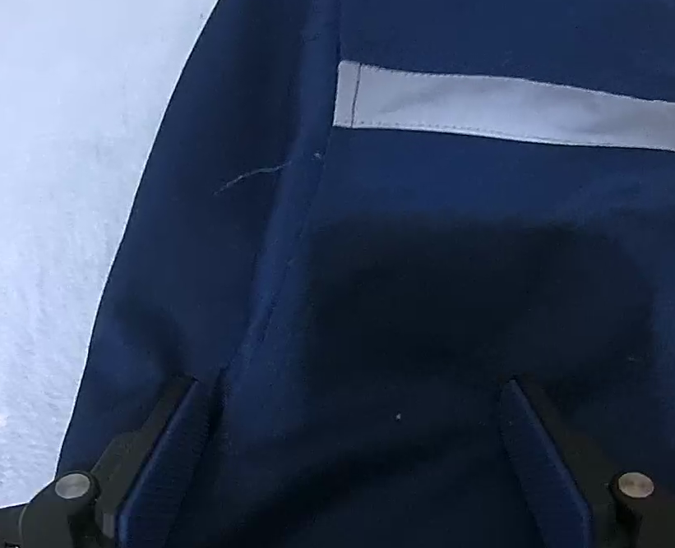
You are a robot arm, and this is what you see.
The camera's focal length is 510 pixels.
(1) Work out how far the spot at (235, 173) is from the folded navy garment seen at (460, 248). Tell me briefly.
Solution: That's roughly 6.5 centimeters.
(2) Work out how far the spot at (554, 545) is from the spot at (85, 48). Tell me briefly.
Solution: That's roughly 28.8 centimeters.
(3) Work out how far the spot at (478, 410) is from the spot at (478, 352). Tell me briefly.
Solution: That's roughly 1.4 centimeters.
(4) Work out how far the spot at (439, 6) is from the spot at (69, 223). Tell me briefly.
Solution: That's roughly 16.4 centimeters.
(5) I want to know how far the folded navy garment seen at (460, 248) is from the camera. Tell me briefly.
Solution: The folded navy garment seen at (460, 248) sits about 12.5 centimeters away.
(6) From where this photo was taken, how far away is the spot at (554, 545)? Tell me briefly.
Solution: About 7.4 centimeters.
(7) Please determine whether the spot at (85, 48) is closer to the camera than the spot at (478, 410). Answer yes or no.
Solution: no
